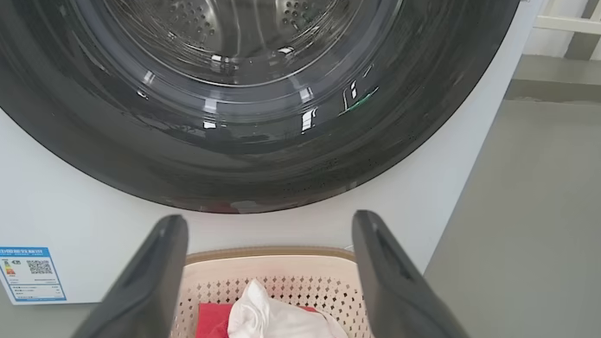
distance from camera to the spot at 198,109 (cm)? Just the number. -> 43
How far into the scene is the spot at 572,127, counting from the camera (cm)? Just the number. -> 137
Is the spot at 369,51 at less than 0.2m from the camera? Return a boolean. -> False
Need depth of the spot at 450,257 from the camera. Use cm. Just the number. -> 78
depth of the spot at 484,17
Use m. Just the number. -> 0.39
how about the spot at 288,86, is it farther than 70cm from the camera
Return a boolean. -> False
